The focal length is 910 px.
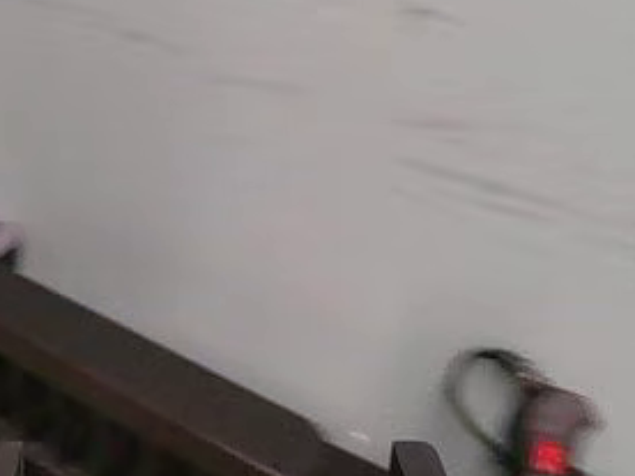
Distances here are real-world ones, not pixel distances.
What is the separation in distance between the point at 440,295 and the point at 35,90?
21.9cm

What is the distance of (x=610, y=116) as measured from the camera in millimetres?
321

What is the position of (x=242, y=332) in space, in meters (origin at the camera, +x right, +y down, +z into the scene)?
(-0.037, 0.046, 0.446)

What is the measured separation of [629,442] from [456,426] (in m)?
0.070

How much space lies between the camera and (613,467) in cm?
38.5

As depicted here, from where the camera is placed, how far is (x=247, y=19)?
1.197ft

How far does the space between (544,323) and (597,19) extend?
12.0 centimetres

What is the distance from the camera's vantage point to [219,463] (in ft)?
1.061

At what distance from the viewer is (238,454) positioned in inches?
12.54

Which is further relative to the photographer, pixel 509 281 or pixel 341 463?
pixel 341 463

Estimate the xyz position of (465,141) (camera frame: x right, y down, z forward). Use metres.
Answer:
(0.054, -0.036, 0.348)

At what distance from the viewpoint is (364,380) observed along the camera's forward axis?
424mm

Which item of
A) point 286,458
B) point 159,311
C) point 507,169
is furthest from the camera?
point 159,311

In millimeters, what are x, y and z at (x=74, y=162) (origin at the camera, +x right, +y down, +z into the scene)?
(-122, -38, 444)

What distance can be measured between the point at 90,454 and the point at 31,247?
16.1 cm

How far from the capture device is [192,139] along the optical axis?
405 millimetres

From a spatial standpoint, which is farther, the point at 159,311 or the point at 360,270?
the point at 159,311

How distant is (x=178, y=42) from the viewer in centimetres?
38.5

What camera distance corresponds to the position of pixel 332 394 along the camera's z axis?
0.437 meters

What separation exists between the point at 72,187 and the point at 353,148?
0.162 m

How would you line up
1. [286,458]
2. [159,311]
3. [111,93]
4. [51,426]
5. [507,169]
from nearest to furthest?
[286,458], [507,169], [51,426], [111,93], [159,311]

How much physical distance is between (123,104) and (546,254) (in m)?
0.196

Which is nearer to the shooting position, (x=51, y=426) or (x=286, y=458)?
(x=286, y=458)
